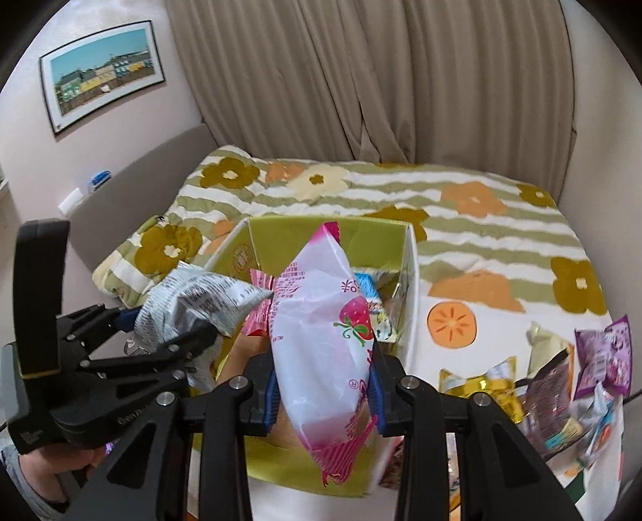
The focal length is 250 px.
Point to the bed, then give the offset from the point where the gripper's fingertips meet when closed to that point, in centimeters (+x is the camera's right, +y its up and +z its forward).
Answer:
(401, 188), offset (33.3, 39.6, 82.9)

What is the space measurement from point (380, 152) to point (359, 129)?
17.1cm

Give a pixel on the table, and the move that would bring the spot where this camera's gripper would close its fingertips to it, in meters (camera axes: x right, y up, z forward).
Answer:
[498,337], offset (0.264, -0.058, 0.163)

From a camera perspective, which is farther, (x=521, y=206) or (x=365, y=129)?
(x=365, y=129)

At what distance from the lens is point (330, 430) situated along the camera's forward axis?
0.075m

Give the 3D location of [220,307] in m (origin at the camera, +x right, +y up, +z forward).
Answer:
(-0.078, -0.026, 0.180)

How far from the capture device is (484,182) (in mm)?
883

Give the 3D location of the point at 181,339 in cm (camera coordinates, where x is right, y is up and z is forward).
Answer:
(-9.7, -4.5, 14.8)

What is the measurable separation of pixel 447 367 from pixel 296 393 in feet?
0.935

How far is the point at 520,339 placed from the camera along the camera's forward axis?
0.278 m

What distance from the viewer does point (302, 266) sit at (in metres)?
0.115

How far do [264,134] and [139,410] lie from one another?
62.17 inches

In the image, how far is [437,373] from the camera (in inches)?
11.15

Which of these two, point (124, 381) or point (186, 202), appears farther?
point (186, 202)

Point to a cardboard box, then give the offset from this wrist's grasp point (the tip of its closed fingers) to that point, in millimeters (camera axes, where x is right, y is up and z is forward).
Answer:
[380,239], offset (80, 85, 204)

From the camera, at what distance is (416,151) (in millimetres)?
1154

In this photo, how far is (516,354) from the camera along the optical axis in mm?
266

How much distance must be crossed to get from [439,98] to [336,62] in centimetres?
52.4

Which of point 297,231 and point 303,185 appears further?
point 303,185

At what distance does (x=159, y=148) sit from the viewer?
994 millimetres
